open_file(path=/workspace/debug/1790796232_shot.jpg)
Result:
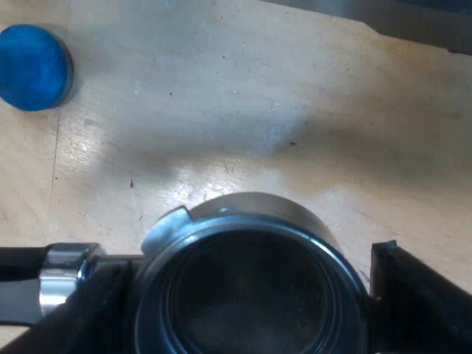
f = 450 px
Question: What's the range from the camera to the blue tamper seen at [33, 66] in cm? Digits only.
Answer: 25

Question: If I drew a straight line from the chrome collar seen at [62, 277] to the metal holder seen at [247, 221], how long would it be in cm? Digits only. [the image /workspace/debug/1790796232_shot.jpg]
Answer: 6

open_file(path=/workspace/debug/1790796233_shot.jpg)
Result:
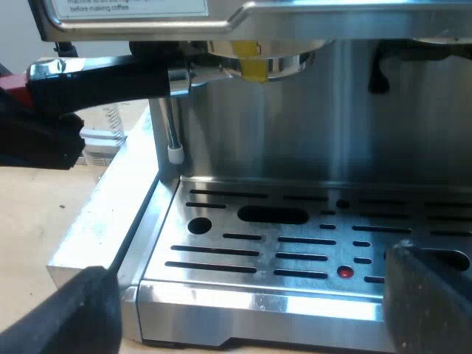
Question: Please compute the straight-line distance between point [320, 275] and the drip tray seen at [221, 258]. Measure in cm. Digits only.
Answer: 7

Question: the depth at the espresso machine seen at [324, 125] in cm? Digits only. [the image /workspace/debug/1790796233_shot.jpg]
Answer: 34

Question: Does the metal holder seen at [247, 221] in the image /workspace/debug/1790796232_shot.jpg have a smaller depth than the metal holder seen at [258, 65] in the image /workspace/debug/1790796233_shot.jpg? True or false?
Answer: true

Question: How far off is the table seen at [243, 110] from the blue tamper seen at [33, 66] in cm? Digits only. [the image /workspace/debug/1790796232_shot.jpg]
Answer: 12

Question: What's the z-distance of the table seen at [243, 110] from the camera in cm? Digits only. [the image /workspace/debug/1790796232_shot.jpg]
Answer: 25

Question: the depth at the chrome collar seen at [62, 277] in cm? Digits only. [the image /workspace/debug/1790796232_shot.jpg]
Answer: 13

